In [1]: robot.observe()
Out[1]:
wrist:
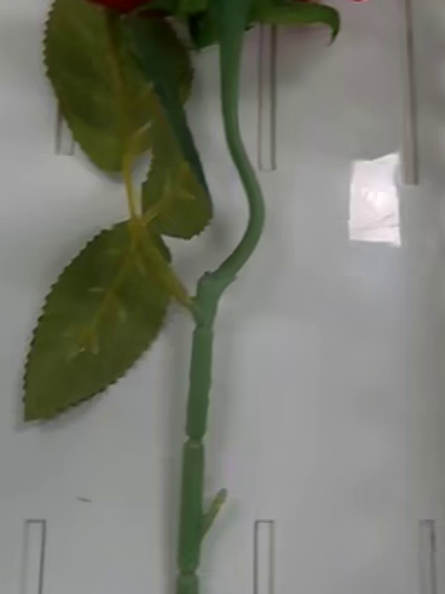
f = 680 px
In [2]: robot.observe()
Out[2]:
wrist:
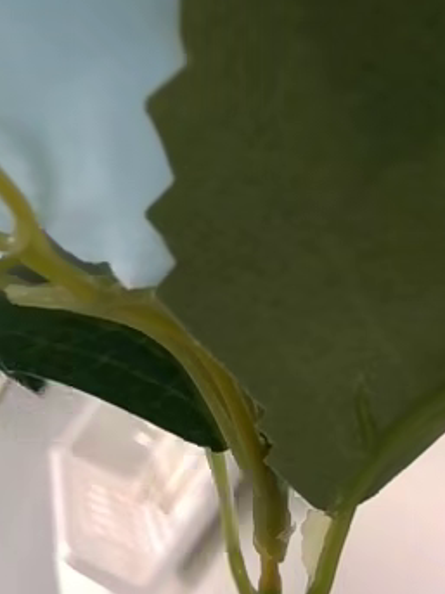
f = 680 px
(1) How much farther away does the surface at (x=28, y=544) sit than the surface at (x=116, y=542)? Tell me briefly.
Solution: About 70.8 inches further away.
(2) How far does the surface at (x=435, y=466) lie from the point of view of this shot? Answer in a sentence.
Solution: I'd estimate 19.0 inches.
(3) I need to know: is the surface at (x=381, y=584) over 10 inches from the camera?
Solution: Yes.
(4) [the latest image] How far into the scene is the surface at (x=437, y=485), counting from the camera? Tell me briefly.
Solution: Approximately 18.5 inches.
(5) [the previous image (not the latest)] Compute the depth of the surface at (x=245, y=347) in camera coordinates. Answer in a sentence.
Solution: Its depth is about 7.7 inches.
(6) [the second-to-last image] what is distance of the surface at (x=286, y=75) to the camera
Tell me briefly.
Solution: Roughly 8.7 inches.
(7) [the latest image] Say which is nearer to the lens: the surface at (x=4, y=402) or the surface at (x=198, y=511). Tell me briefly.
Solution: The surface at (x=198, y=511), it seems.
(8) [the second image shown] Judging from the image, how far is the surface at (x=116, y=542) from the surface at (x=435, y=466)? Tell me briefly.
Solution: Looks like 15.2 inches.
